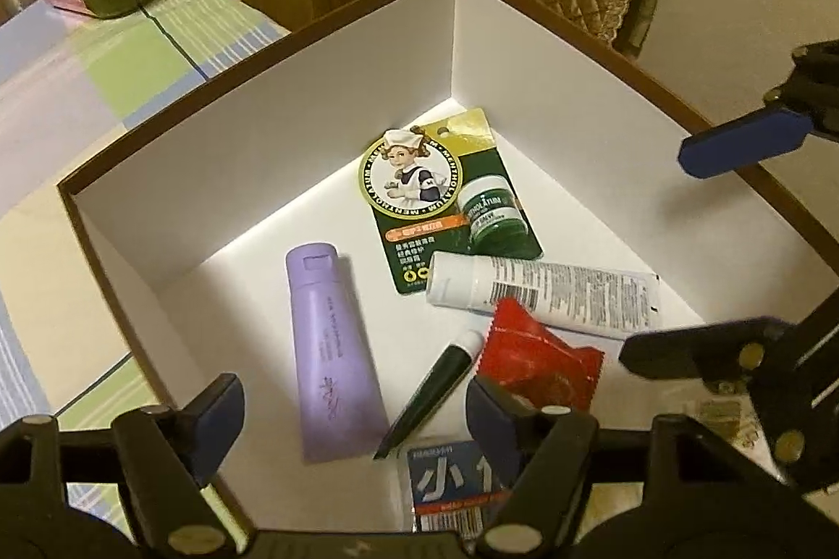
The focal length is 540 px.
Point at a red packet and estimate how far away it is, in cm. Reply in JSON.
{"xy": [525, 358], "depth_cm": 24.5}
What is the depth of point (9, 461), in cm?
7.3
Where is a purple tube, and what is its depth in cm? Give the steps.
Location: (340, 400)
Endpoints: (328, 244), (347, 457)
Size in the image = √((347 − 328)² + (457 − 244)²) = 214 px
True size ≈ 11.1 cm
Distance from the camera = focal length × true size / size in the image = 540 × 11.1 / 214 = 28.0 cm
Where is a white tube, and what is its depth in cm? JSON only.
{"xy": [606, 303], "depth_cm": 27.5}
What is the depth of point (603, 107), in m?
0.252
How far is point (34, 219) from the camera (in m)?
0.352
